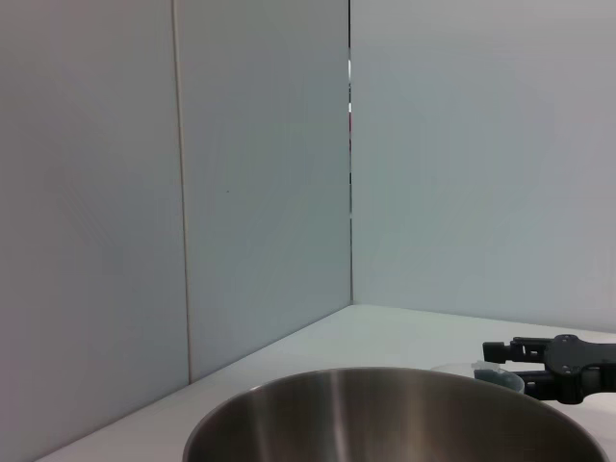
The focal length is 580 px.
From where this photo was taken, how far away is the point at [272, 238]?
That's 768 millimeters.
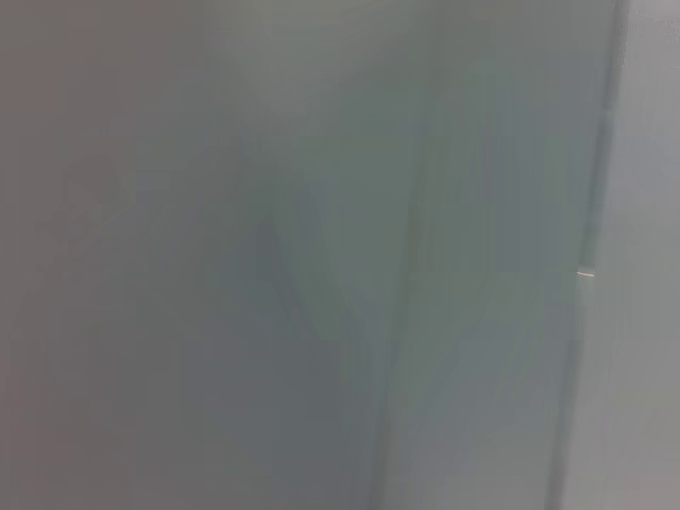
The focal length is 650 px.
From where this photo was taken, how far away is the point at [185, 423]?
That's 442 millimeters.
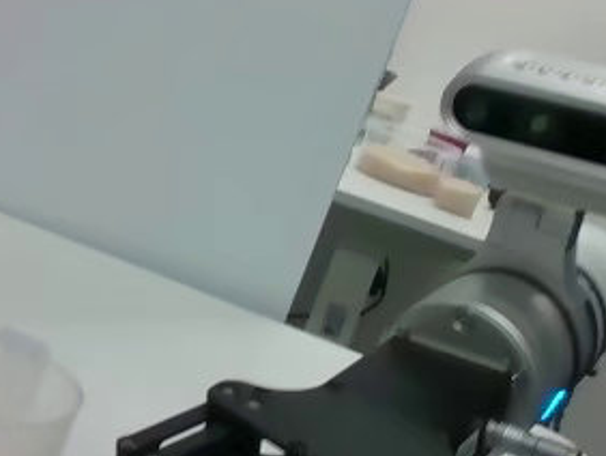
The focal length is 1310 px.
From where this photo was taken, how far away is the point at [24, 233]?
That's 822 millimeters.
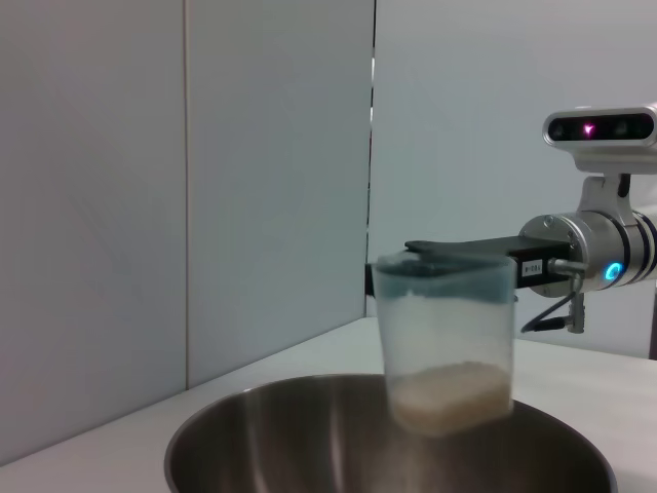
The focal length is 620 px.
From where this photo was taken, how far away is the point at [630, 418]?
That's 602 millimeters.
